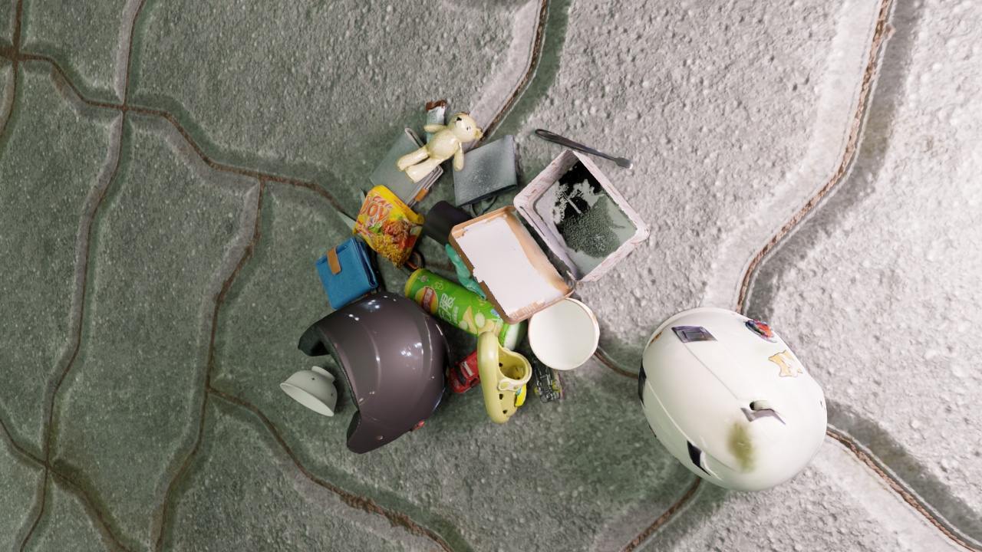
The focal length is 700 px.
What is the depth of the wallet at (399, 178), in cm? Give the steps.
Opposite edges: (413, 131), (373, 185)
Real size parallel to the image plane ≈ 12.1 cm
Size in the image = √((413 − 373)² + (185 − 131)²) = 67 px
Distance = focal length × real size ÷ size in the image = 700 × 12.1 ÷ 67 = 126.4 cm
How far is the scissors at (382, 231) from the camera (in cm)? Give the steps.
Opposite edges: (361, 205), (415, 245)
Real size parallel to the image plane ≈ 12.5 cm
Size in the image = √((415 − 361)² + (245 − 205)²) = 67 px
Distance = focal length × real size ÷ size in the image = 700 × 12.5 ÷ 67 = 130.6 cm
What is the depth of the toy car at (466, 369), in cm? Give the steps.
Opposite edges: (477, 350), (454, 391)
Real size parallel to the image plane ≈ 8.2 cm
Size in the image = √((477 − 454)² + (391 − 350)²) = 47 px
Distance = focal length × real size ÷ size in the image = 700 × 8.2 ÷ 47 = 122.1 cm
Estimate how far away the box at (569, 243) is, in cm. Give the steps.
Opposite edges: (478, 285), (617, 188)
Real size parallel to the image plane ≈ 25.9 cm
Size in the image = √((617 − 478)² + (285 − 188)²) = 169 px
Distance = focal length × real size ÷ size in the image = 700 × 25.9 ÷ 169 = 107.3 cm
